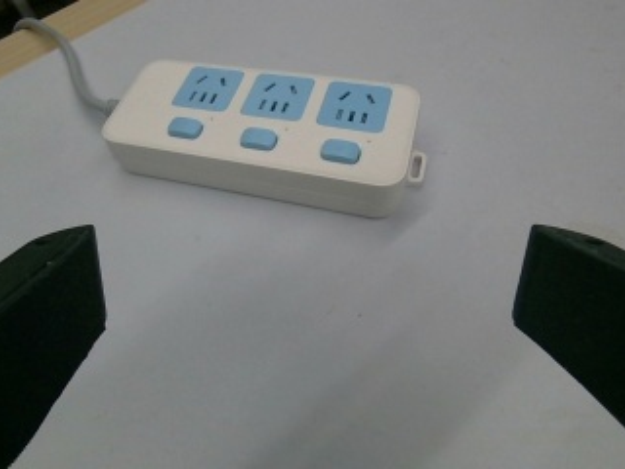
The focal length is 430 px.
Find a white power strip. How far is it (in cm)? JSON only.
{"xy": [290, 137], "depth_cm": 21.4}
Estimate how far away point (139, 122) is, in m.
0.234
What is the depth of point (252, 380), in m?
0.182
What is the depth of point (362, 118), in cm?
21.6
